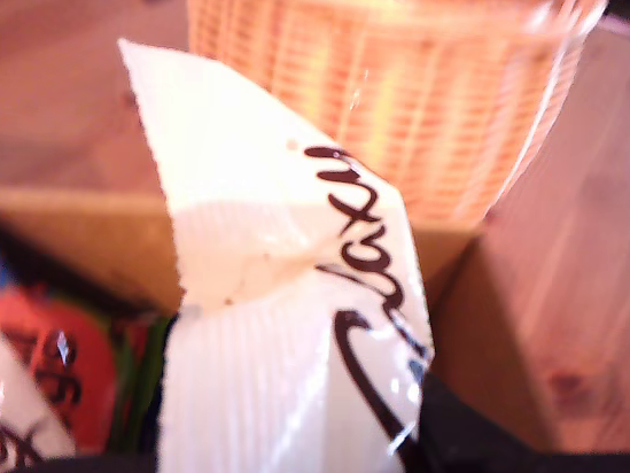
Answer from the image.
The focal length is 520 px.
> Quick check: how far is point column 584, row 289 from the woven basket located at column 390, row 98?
0.161 meters
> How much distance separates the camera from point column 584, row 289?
0.271 meters
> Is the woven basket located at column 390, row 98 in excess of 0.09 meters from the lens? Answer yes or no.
yes
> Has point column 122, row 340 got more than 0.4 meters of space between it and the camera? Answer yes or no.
no
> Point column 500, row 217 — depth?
0.299 meters
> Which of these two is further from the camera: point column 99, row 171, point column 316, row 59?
point column 99, row 171
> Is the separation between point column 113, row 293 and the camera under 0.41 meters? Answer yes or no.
yes
